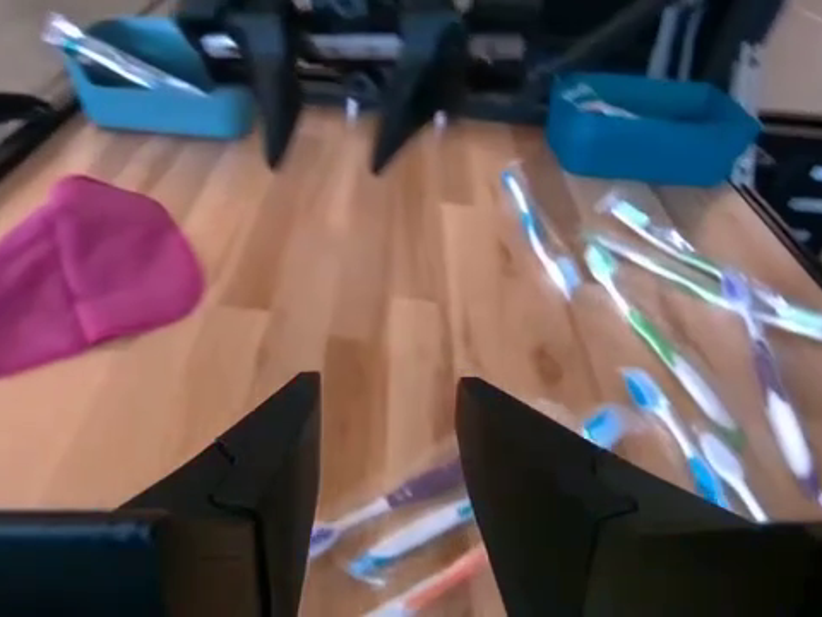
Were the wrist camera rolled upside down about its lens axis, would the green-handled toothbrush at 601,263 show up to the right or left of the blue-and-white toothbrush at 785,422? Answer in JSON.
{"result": "right"}

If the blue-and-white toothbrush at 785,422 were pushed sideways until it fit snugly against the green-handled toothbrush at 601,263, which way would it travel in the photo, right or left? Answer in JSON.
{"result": "left"}

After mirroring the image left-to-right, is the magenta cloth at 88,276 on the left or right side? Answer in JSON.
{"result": "right"}

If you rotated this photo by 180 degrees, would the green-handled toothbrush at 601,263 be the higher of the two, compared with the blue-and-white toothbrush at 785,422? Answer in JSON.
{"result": "no"}

